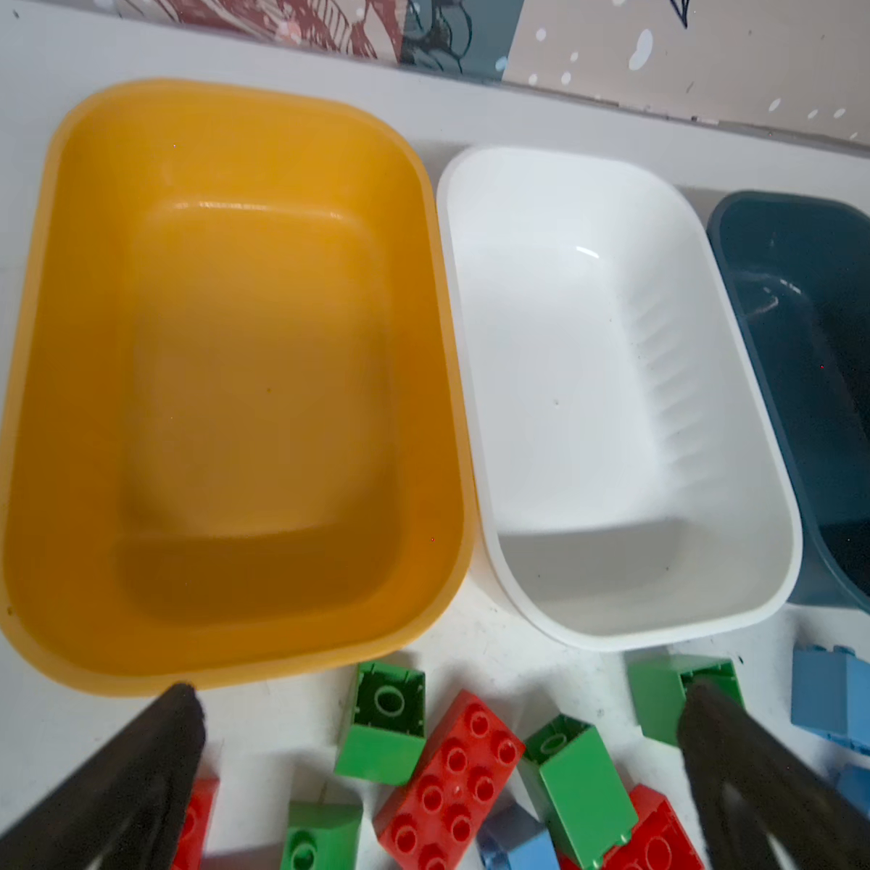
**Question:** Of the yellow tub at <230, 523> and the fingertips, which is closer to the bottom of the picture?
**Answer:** the fingertips

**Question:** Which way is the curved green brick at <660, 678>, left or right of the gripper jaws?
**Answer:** right

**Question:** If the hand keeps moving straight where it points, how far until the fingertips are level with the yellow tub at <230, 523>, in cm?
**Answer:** 12.6

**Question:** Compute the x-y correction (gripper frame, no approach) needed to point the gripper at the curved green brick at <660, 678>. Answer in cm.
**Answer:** right: 10.7 and down: 11.6

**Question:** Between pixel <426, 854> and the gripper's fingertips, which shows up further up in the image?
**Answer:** the gripper's fingertips

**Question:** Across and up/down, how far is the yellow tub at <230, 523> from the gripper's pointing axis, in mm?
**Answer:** left: 95 and down: 55

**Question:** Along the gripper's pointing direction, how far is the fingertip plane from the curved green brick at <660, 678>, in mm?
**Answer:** 94

